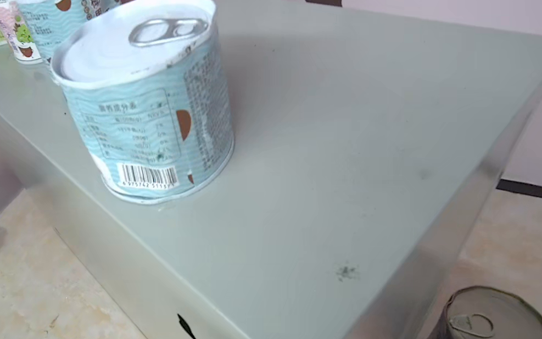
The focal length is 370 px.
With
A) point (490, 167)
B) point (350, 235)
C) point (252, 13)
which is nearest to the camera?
point (350, 235)

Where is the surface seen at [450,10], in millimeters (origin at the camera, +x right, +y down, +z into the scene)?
(211, -183, 574)

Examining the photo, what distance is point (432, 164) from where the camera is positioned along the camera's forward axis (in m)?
0.180

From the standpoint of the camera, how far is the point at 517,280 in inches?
21.17

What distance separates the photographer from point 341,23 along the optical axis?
27.1 centimetres

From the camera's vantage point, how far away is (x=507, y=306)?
400 mm

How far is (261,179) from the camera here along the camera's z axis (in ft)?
0.588

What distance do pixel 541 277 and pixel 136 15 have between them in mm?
555

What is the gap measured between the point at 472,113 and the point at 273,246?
109mm

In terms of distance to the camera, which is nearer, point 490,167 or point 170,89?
point 170,89

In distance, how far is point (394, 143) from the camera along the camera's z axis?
0.622 ft

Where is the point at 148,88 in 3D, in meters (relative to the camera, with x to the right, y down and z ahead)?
(-0.046, -0.029, 0.135)

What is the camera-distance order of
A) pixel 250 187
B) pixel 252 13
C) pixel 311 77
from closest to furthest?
pixel 250 187 < pixel 311 77 < pixel 252 13

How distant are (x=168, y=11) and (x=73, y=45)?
4.7cm

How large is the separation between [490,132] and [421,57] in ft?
0.201

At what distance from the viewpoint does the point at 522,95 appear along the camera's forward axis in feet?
0.675

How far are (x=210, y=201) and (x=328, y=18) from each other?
16.3 cm

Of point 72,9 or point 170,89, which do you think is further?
point 72,9

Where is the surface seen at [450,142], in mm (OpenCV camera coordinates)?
(72, -10, 188)

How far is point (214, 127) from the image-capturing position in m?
0.169

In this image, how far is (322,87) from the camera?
225mm

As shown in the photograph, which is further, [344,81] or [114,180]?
[344,81]

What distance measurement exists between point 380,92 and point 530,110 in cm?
6.7
